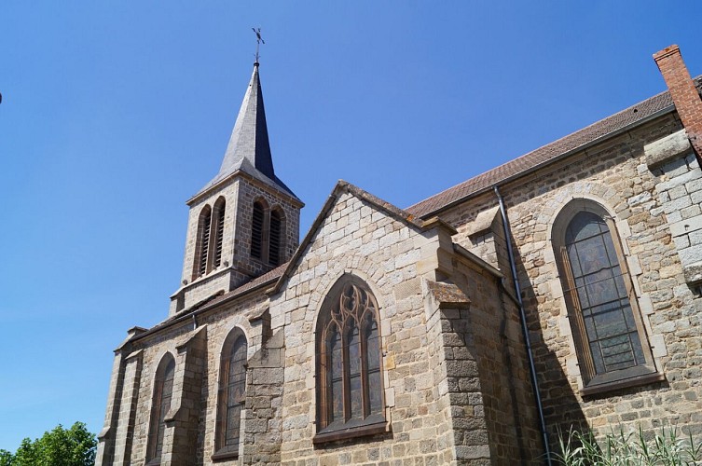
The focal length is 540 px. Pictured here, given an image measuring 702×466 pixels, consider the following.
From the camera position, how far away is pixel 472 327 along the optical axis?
26.7ft

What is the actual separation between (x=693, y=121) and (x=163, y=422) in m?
16.8

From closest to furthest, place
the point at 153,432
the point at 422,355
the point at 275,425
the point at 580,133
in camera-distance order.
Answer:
the point at 422,355, the point at 275,425, the point at 580,133, the point at 153,432

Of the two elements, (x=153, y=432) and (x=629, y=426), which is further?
(x=153, y=432)

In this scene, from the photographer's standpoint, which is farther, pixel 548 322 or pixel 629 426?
pixel 548 322

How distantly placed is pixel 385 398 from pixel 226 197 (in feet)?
56.9

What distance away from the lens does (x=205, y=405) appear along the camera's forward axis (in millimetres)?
16062

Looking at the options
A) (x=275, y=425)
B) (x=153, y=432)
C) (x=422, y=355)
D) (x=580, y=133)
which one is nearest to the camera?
(x=422, y=355)

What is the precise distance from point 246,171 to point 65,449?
60.4 feet

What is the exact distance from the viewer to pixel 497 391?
8312 mm

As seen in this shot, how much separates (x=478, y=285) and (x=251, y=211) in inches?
633

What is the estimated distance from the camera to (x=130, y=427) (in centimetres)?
1833

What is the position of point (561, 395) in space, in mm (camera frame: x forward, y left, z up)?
(9406, -3691, -2850)

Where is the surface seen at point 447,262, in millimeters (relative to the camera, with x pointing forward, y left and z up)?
(8703, -1556, -476)

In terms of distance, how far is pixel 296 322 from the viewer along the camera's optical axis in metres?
10.5

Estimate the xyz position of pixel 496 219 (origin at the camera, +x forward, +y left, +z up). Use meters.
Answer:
(11.44, -3.10, 0.29)

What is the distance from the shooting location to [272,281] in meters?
15.2

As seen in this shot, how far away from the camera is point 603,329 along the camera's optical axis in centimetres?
965

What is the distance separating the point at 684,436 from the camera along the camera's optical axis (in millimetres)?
7945

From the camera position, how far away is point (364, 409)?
896 cm

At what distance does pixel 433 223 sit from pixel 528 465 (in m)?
4.05

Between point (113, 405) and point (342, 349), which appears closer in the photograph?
point (342, 349)

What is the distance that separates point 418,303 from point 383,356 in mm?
1077
